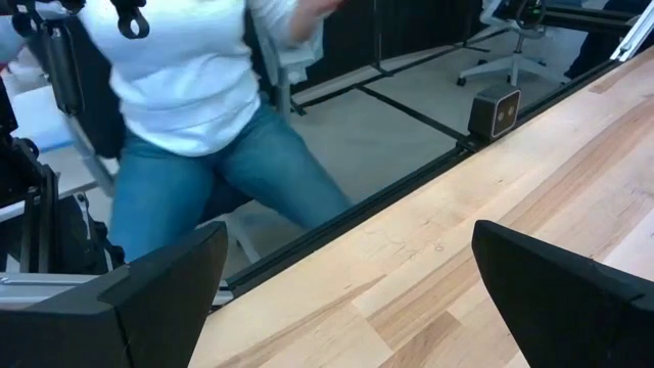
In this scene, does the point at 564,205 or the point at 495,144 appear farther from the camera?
the point at 495,144

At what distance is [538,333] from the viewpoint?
0.261 feet

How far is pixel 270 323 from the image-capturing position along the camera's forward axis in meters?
0.227

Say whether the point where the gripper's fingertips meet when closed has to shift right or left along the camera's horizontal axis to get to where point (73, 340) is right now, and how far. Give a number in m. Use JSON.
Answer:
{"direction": "left", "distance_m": 0.048}

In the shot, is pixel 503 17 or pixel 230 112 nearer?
pixel 230 112

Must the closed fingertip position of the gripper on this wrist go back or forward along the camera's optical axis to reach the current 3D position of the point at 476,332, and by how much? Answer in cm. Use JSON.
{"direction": "forward", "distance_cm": 10.0}

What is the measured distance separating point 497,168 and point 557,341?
28.6 cm

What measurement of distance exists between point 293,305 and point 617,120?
1.364 ft

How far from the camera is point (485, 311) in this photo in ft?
0.719

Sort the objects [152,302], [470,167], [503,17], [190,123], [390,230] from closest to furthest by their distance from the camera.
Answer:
1. [152,302]
2. [390,230]
3. [470,167]
4. [190,123]
5. [503,17]

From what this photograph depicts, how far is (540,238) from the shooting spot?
10.24 inches

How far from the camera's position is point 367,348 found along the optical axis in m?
0.208

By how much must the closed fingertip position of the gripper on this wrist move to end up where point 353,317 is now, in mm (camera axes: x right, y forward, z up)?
(7, 116, -72)

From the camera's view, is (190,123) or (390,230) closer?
(390,230)

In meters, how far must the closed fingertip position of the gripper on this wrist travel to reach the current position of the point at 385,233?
0.176

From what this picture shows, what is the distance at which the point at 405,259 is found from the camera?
10.14 inches

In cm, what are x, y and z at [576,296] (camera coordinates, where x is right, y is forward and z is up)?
(5.2, 6.8, -2.3)

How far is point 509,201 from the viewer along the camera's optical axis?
0.965 ft

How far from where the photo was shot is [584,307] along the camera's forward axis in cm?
6.7

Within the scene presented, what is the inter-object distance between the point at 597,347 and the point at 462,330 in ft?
0.534

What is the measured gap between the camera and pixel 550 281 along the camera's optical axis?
0.075 metres

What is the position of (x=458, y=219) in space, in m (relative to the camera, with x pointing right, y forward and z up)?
(0.112, 0.284, -0.030)

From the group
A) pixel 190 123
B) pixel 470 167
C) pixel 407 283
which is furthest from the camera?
pixel 190 123

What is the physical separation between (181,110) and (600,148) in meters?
0.555

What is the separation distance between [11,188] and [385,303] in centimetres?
38.0

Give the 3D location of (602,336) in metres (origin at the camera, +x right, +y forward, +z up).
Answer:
(0.053, 0.063, -0.029)

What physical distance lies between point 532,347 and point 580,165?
317 mm
